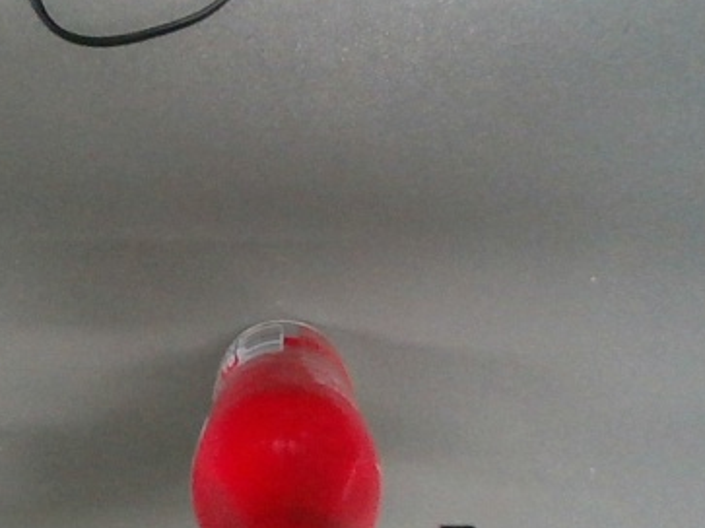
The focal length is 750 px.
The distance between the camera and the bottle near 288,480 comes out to 166 mm.
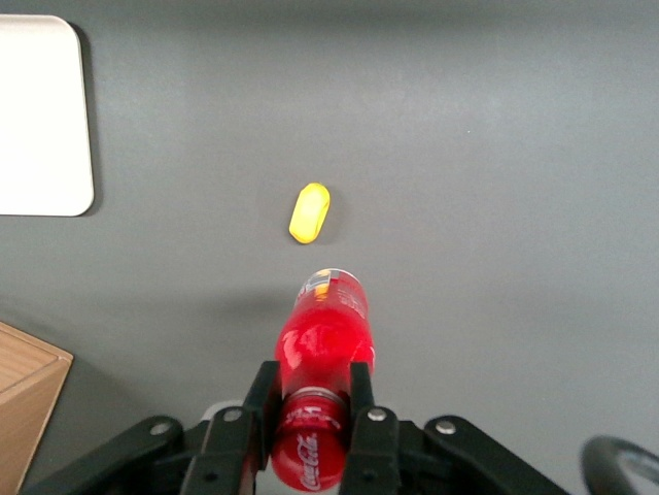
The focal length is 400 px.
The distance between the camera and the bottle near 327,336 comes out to 175 mm.
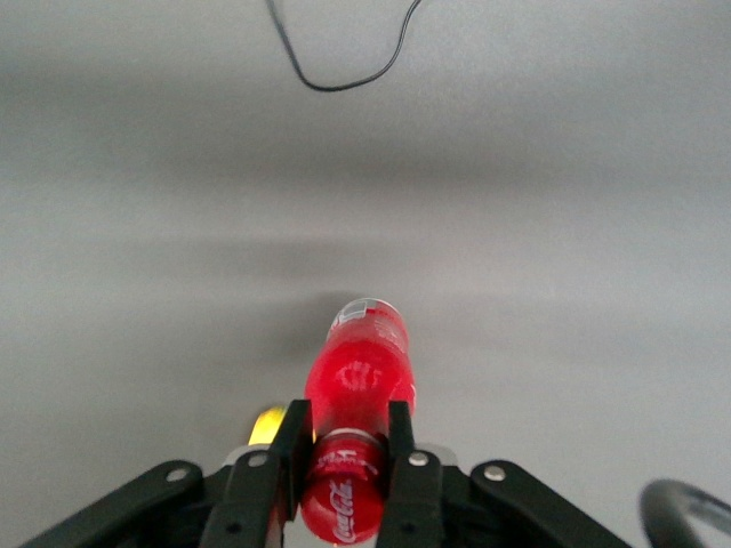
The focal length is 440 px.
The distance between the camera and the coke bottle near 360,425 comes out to 144 mm.
